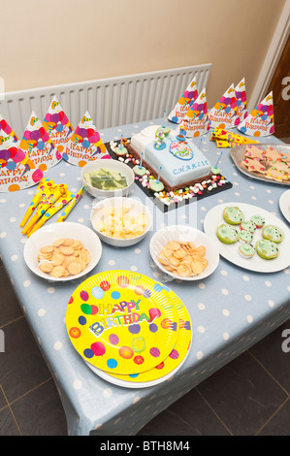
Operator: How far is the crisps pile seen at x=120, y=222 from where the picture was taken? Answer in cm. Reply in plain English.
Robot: About 101.8 centimetres from the camera.
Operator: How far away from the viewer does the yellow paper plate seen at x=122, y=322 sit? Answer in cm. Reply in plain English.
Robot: Looks like 86.3 centimetres.
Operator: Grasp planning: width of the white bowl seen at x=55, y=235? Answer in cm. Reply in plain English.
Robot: 17.4 centimetres
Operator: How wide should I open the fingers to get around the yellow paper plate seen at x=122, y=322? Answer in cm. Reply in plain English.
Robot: Around 22.9 centimetres, I'd say.
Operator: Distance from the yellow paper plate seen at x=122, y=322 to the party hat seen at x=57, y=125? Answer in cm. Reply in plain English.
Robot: The distance is about 60.0 centimetres.
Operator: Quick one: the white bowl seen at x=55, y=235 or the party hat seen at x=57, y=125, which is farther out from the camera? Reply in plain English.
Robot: The party hat is further.
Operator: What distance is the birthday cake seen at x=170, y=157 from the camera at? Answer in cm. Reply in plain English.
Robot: It's about 119.2 centimetres away.
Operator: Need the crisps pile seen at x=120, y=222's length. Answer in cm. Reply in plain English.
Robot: It measures roughly 12.1 centimetres.
